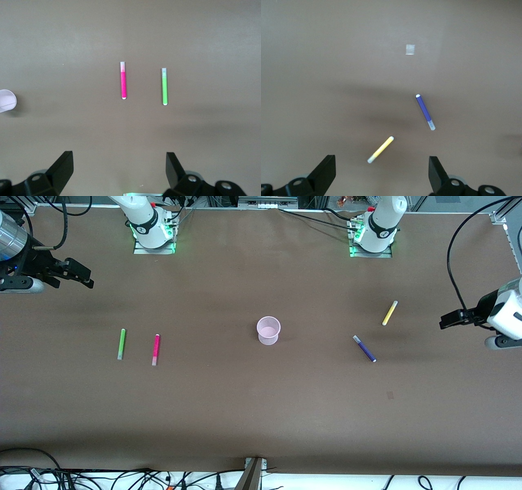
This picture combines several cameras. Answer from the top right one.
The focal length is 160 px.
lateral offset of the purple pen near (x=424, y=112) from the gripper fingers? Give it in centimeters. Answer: 11.4 centimeters to the right
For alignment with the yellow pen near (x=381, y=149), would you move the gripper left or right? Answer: Left
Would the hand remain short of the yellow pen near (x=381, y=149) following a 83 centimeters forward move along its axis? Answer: No
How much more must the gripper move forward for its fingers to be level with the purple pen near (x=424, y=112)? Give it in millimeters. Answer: Roughly 352 millimeters
